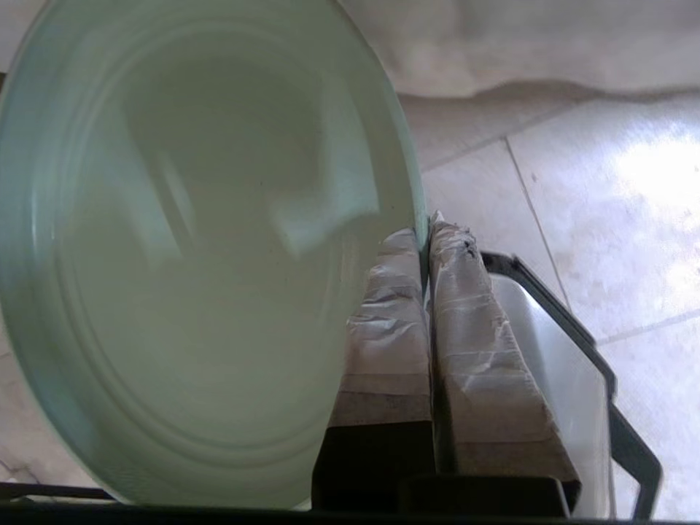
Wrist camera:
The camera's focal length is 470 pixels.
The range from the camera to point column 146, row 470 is 20.0 centimeters.
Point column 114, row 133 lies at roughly 20.0 centimeters from the camera.
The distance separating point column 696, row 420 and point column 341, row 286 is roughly 73.1 centimeters.
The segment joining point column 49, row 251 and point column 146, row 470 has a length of 10.1 centimeters.
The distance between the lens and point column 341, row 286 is 18.2 centimeters.
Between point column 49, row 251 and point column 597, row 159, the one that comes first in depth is point column 49, row 251.
